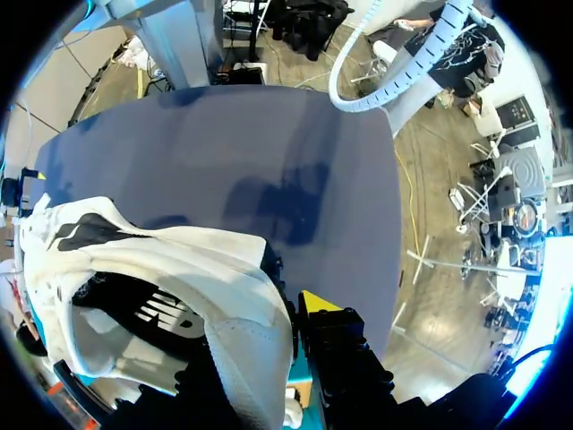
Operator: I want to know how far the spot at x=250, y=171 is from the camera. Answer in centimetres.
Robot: 39.7 centimetres
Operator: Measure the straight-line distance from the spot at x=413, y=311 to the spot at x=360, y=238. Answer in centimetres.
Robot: 158.1 centimetres
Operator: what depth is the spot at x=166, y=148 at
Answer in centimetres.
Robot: 37.0 centimetres
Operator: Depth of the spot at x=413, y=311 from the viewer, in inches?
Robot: 52.0 inches
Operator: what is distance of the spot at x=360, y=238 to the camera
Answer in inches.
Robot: 16.8 inches
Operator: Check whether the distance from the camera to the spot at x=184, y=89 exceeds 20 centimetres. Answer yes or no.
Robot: yes
